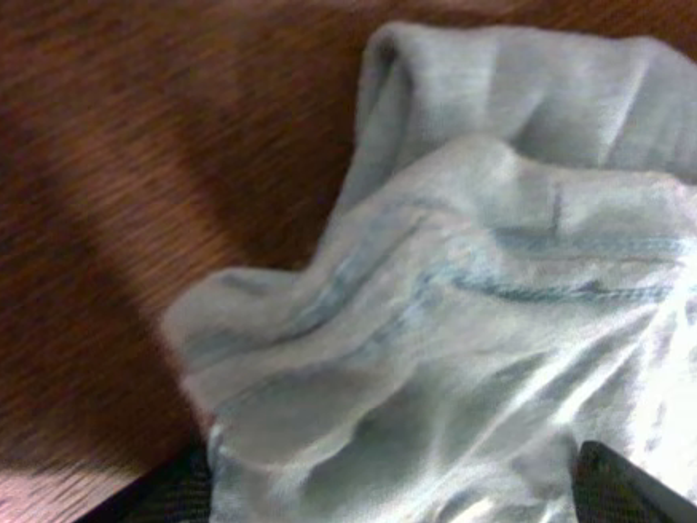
Let me know the depth of the grey garment @ <538, 303>. Roughly is fine. -> 9 centimeters
Does the grey garment @ <538, 303> lie on the left-hand or right-hand side of the gripper? -> Right
In the wrist camera, up or down from the end effector centerline, how far is the grey garment @ <538, 303>? Roughly is fine. -> 3 centimeters up
